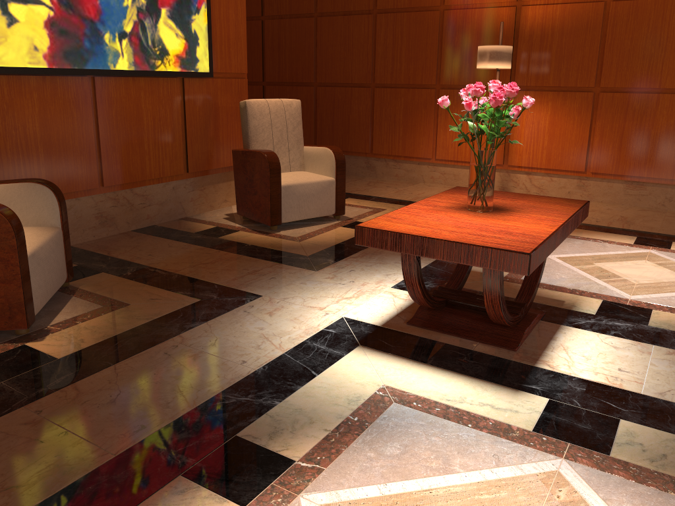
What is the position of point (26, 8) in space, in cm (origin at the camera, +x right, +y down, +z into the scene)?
(-182, -130, 342)

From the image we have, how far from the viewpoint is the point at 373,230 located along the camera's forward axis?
94.0 inches

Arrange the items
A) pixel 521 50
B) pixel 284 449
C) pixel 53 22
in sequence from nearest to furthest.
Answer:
1. pixel 284 449
2. pixel 53 22
3. pixel 521 50

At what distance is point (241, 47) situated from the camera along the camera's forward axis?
5077 mm

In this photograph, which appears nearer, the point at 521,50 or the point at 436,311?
the point at 436,311

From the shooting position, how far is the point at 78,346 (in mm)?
2501

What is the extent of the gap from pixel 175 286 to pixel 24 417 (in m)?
1.32

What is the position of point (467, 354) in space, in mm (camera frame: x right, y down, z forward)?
(551, 530, 2472)

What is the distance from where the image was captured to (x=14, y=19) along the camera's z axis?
3.37 m

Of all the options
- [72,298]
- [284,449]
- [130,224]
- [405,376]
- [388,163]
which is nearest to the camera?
[284,449]

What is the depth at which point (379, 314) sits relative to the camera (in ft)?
9.47

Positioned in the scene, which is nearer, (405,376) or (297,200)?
(405,376)

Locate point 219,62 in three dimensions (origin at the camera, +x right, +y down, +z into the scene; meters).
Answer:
(-0.98, -1.39, 4.88)

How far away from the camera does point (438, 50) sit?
245 inches

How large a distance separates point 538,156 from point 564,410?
4241mm

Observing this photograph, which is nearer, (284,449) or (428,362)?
(284,449)

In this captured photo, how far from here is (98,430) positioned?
1905 mm

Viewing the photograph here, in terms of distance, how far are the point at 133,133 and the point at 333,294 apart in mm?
2121

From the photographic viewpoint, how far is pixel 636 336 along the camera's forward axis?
268cm

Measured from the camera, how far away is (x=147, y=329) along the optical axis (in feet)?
8.79

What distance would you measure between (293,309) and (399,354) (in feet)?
2.25

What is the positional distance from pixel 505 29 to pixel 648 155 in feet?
5.95

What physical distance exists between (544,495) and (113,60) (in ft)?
12.0
